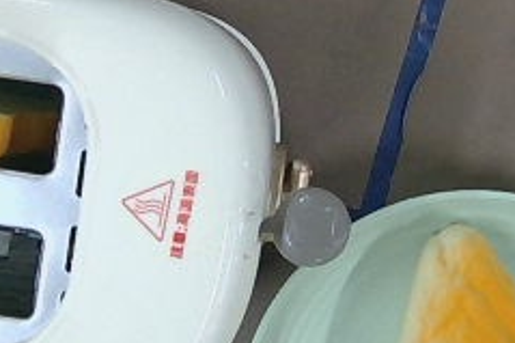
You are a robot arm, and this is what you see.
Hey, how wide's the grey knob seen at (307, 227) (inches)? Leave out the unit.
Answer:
1
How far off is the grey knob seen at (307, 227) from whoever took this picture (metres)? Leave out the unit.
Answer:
0.30
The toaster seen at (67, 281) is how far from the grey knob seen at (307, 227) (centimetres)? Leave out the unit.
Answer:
7
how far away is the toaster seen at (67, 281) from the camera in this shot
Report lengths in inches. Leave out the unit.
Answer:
11
